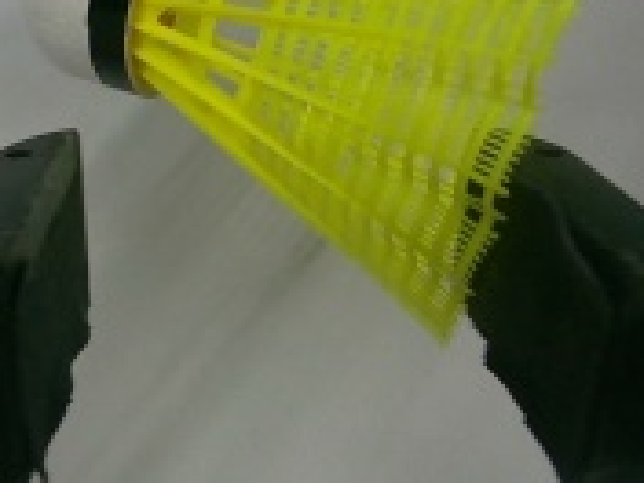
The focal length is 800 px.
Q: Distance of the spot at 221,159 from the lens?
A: ~17.2 centimetres
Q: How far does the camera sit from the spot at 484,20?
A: ~9.3 centimetres
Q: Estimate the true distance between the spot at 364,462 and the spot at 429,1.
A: ~10.7 centimetres
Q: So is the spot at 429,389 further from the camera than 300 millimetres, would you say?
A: No
